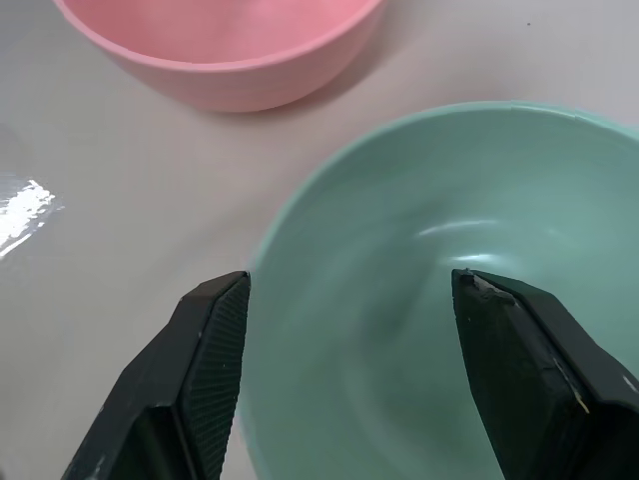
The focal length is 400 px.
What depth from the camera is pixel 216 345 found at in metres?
0.072

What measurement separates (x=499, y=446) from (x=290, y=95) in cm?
12.3

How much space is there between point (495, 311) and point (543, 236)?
0.066m

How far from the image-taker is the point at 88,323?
0.158 metres

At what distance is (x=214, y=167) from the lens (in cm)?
17.4

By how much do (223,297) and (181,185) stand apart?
0.107 meters

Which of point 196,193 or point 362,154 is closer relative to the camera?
point 362,154

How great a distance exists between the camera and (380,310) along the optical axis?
5.14 inches

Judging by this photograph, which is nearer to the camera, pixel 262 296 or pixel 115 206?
pixel 262 296

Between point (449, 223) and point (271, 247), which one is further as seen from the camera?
point (449, 223)

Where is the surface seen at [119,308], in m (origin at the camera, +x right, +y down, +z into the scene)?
(-0.079, 0.028, 0.159)

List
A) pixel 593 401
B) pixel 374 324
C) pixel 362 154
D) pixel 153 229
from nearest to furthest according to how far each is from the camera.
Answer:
pixel 593 401 → pixel 362 154 → pixel 374 324 → pixel 153 229

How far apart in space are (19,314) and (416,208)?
0.531 ft

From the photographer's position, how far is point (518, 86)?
17.6cm

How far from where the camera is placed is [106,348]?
15.5cm

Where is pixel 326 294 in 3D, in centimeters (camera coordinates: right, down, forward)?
(0.4, 1.7, 12.3)

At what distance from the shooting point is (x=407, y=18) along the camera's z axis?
0.189 metres

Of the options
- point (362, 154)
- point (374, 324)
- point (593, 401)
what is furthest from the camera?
point (374, 324)

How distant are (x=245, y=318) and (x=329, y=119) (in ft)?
0.377

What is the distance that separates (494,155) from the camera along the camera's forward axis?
0.361ft

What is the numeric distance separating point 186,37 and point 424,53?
110mm

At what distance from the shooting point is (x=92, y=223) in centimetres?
16.9

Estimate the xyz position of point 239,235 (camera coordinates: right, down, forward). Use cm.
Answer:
(-3.2, -0.2, 16.6)
